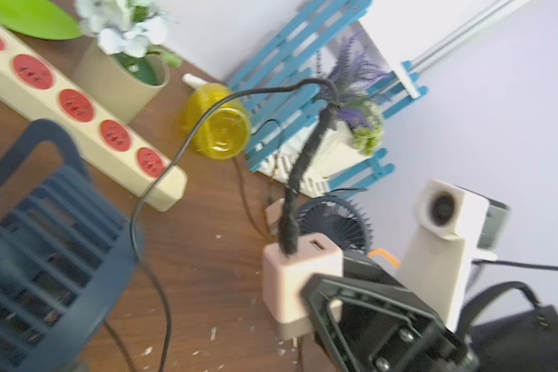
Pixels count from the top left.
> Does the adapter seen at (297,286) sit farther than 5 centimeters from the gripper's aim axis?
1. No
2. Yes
2
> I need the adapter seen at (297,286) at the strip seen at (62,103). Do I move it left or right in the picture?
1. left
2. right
1
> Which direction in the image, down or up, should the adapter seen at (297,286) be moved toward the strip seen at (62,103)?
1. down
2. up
2
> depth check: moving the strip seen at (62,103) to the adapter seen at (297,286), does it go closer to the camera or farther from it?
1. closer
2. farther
1
